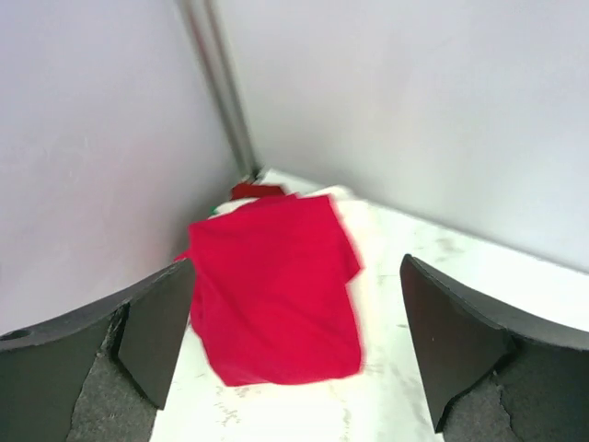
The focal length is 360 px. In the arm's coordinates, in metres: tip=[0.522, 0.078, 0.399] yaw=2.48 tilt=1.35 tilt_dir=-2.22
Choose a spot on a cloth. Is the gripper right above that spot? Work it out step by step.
Cloth: at (272, 319)
Spot straight below the gripper: (310, 357)
Gap right in the picture ≈ -0.044 m
Gap up in the picture ≈ 0.039 m
Picture right, in the arm's axes = (cos(yaw), sin(yaw)) = (cos(2.48), sin(2.48)) = (-0.789, 0.614)
Picture up, in the arm's axes = (-sin(yaw), cos(yaw)) = (-0.614, -0.789)
Move = gap right × picture right + gap up × picture up = -0.044 × (-0.789, 0.614) + 0.039 × (-0.614, -0.789) = (0.011, -0.058) m
Goal = tip + move = (0.522, 0.078) + (0.011, -0.058) = (0.533, 0.020) m
Distance to move = √(0.011² + (-0.058)²) = 0.059 m
Lined up (within 0.02 m)? 0.059 ≥ 0.02, so no
